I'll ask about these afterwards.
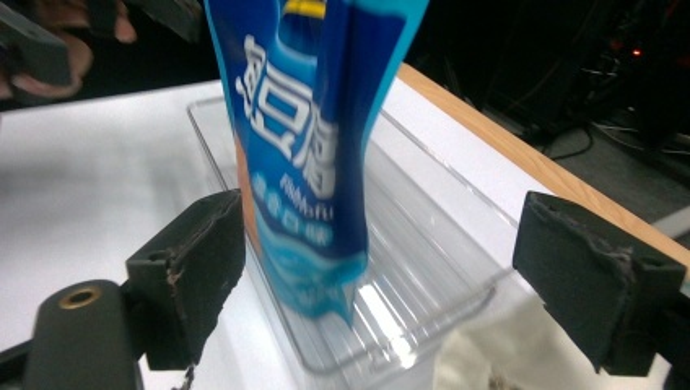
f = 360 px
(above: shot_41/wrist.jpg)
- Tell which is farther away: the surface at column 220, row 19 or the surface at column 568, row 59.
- Looks like the surface at column 568, row 59.
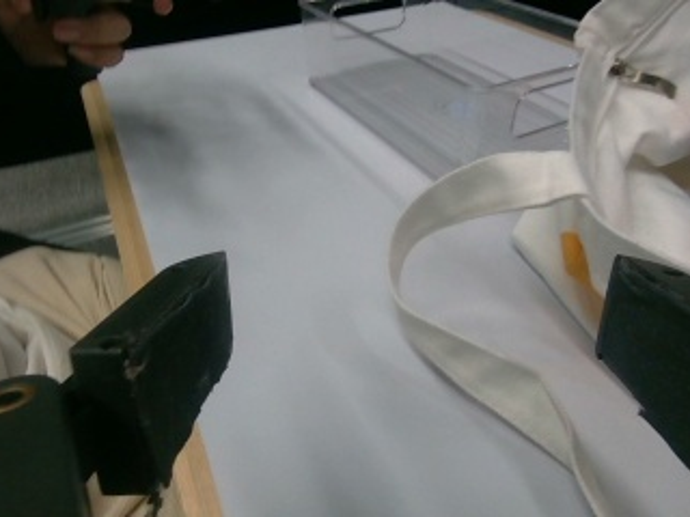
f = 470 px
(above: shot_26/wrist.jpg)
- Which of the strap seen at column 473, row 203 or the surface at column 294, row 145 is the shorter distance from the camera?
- It looks like the strap seen at column 473, row 203 is nearer.
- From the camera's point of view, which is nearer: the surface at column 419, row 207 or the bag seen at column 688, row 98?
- The surface at column 419, row 207 is nearer.
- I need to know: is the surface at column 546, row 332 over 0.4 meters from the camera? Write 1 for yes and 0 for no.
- 0
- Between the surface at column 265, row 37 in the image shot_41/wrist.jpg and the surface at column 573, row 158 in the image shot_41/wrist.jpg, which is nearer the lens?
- Pretty sure it's the surface at column 265, row 37 in the image shot_41/wrist.jpg.
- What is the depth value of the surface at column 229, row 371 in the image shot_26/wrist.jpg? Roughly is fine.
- Looks like 0.2 meters.
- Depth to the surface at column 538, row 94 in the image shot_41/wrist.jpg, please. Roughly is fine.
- 1.5 meters from the camera.
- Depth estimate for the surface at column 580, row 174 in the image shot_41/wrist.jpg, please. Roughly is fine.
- Around 1.5 meters.
